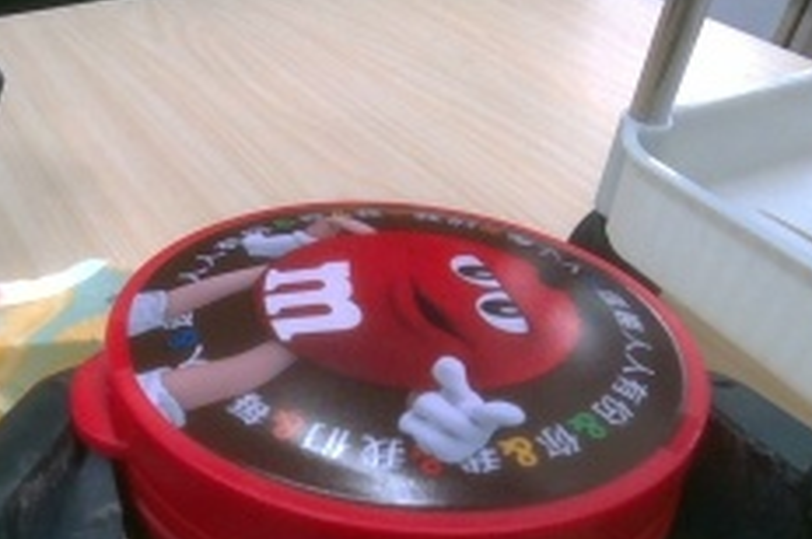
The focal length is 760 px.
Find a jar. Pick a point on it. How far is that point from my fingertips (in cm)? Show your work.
Where the fingertips would meet: pixel (370, 397), depth ≈ 11.2 cm
Jar: pixel (393, 334), depth ≈ 7.9 cm
Ahead = object depth - fingertip depth = 7.9 - 11.2 = -3.3 cm
Right of the fingertips ≈ 0.0 cm
Down from the fingertips ≈ -0.9 cm
Straight-line distance = sqrt(ahead^2 + right^2 + down^2) = sqrt((-3.3)^2 + 0.0^2 + (-0.9)^2) = 3.4 cm
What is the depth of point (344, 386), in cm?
7.3
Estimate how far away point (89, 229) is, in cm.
31.9
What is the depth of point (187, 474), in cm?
6.5
